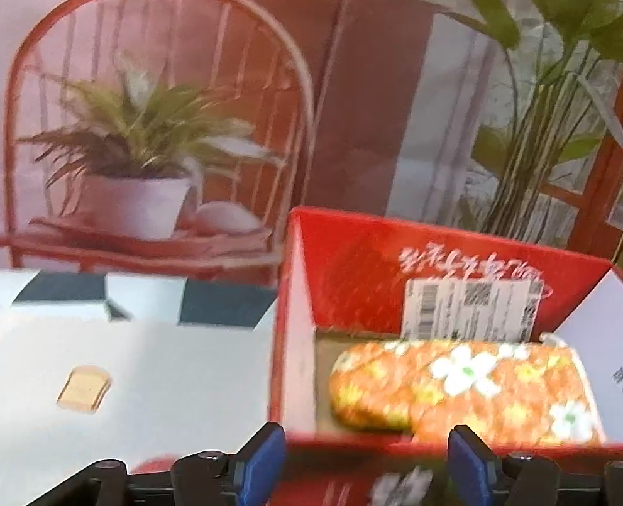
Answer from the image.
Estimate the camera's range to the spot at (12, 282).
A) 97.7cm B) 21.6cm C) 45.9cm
C) 45.9cm
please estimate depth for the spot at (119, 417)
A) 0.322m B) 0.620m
A) 0.322m
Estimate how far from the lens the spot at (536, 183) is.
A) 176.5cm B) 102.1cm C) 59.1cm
C) 59.1cm
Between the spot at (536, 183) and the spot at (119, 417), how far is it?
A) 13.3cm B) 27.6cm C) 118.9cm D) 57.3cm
D) 57.3cm
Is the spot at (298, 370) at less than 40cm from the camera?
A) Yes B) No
A) Yes
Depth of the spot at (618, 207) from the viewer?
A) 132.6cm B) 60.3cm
B) 60.3cm
